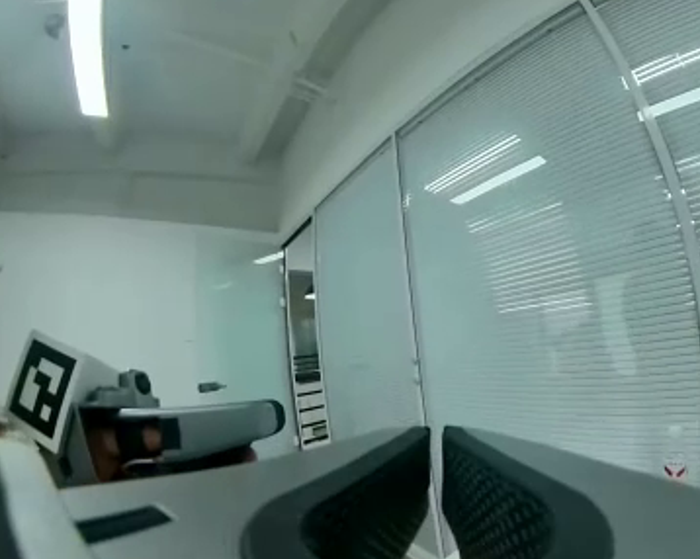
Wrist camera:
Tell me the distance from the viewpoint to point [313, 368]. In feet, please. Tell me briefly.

Relative to the camera, point [313, 368] sits at a depth of 9.6 feet.

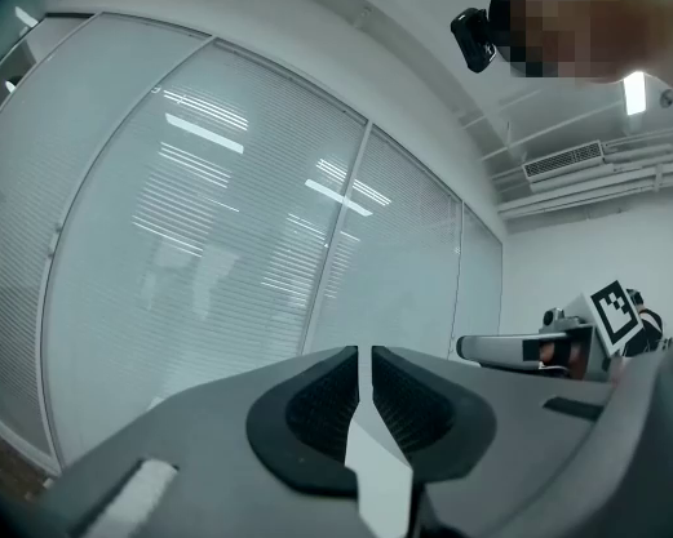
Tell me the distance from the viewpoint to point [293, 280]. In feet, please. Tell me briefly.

Relative to the camera, point [293, 280] sits at a depth of 2.6 feet.

